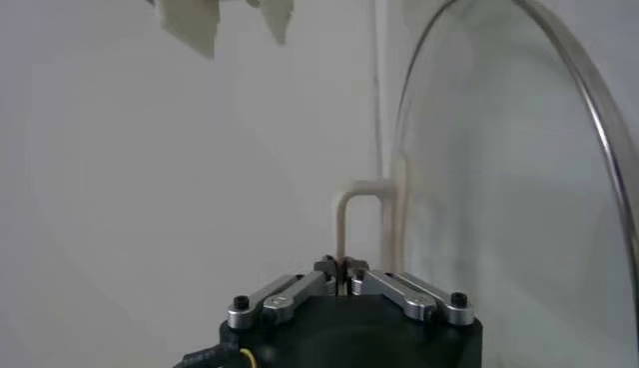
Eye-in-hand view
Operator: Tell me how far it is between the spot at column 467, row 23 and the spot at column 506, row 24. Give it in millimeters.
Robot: about 49 mm
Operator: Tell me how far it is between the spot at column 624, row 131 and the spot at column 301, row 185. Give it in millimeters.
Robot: about 473 mm
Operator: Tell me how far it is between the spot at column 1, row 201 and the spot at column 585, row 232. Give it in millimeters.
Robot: about 784 mm
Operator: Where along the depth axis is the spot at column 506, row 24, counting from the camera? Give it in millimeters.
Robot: about 178 mm
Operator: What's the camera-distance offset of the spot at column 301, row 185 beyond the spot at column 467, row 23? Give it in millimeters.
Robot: about 343 mm
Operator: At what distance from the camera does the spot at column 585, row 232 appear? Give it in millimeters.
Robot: about 136 mm
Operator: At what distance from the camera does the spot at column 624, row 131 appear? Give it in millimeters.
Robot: about 115 mm
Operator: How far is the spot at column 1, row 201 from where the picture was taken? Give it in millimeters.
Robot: about 557 mm
